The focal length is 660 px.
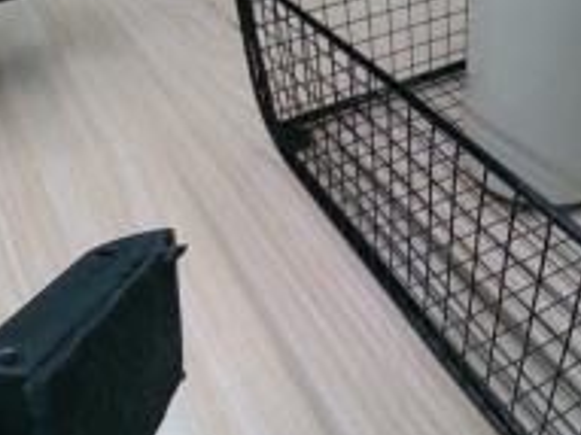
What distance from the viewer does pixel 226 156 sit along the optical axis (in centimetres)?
37.1

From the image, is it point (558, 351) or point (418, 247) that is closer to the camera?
point (558, 351)

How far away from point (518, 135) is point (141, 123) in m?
0.228

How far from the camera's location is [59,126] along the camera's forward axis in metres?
0.414

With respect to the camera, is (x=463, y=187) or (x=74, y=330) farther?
(x=463, y=187)

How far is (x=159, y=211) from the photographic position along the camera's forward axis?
342 millimetres

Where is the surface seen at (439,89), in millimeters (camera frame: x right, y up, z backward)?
(91, 77, -393)

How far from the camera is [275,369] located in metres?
0.260

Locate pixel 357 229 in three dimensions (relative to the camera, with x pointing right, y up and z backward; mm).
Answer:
(31, -5, -301)

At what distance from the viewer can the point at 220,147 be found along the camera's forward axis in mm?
378

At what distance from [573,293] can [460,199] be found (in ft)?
0.250

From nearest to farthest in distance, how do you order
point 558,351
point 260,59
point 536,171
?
point 558,351
point 536,171
point 260,59

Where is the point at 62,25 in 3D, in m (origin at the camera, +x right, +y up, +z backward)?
(-0.170, 0.145, -0.524)

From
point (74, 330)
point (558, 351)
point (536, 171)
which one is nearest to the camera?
point (74, 330)

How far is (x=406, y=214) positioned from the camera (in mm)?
313

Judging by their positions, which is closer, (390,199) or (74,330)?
(74,330)

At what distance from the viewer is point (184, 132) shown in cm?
39.4

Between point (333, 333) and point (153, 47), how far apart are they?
0.292 metres

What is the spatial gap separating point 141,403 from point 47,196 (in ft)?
0.979

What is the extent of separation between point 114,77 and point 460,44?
23.2cm

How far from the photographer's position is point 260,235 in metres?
0.319

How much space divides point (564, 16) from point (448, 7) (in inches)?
9.81

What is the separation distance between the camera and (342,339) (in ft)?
0.872
